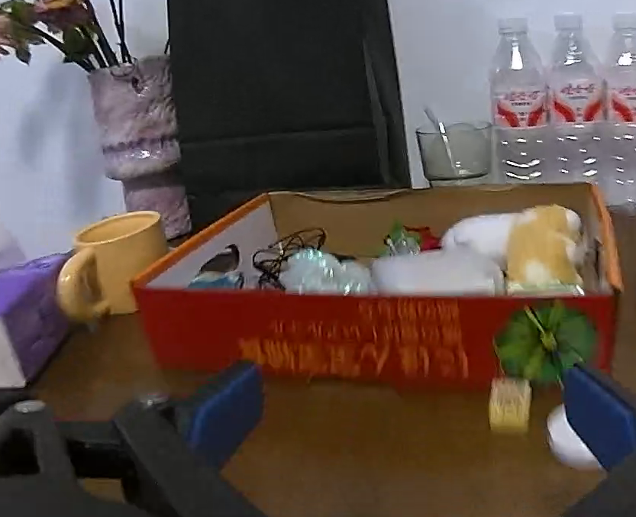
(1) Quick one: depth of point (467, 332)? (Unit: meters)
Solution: 0.309
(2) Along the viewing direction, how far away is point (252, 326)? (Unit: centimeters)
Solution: 36.7
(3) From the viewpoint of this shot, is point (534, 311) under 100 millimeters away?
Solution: No
